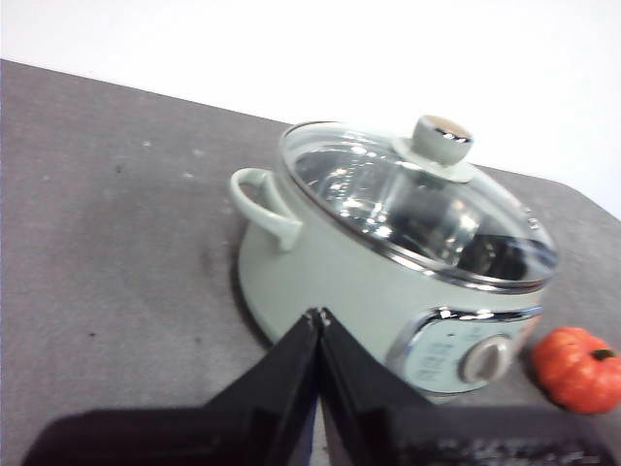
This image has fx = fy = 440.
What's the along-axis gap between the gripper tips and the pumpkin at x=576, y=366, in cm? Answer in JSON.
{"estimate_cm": 22.3}
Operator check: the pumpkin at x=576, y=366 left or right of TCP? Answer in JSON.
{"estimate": "right"}
